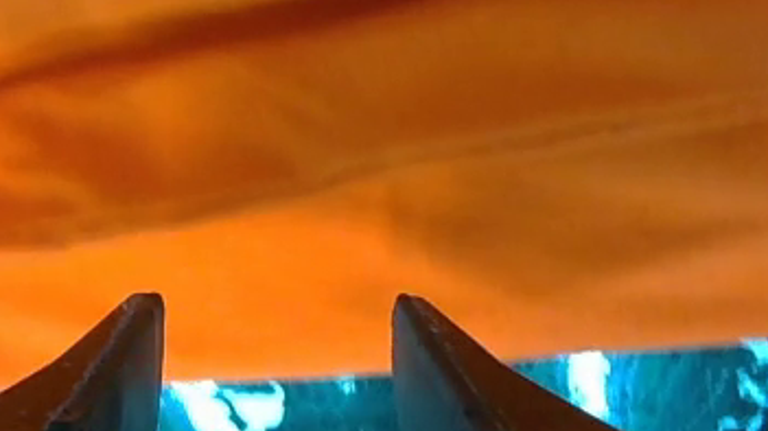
- From the tips of the fingers, how far is it to the orange cloth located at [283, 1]? Round it.
- about 5 centimetres
